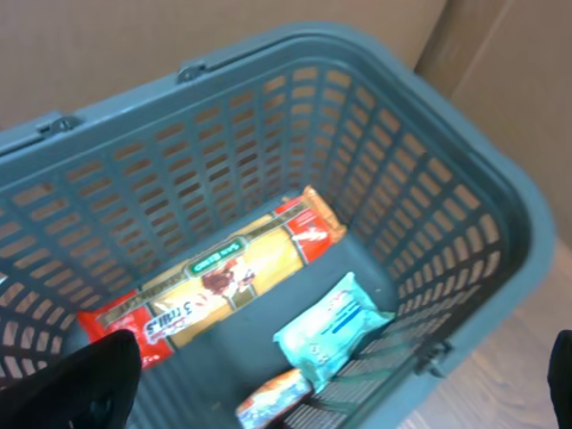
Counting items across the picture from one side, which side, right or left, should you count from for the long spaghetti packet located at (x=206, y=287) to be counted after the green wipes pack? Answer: right
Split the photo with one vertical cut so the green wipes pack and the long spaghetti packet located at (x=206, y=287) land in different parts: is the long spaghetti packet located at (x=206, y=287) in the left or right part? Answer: left
